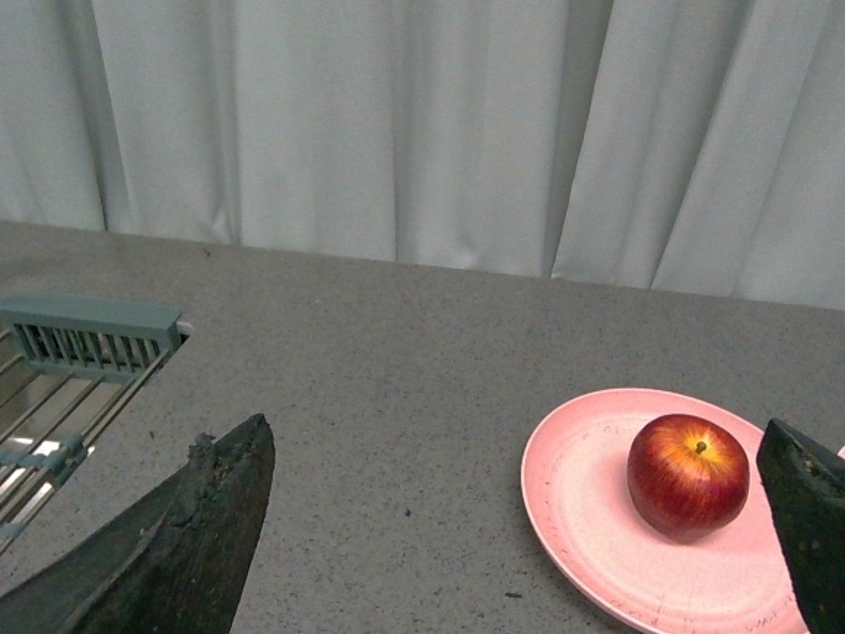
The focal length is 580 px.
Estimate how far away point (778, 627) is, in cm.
36.1
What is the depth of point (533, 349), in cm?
61.2
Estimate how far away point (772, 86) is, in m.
0.579
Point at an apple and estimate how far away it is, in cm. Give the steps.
Position in the image: (686, 466)
Opposite edges: (643, 518), (729, 432)
Size in pixels = √((729 − 643)² + (518 − 432)²) = 122 px
True size ≈ 8.4 cm
Depth = focal length × true size ÷ size in pixels = 580 × 8.4 ÷ 122 = 39.9 cm
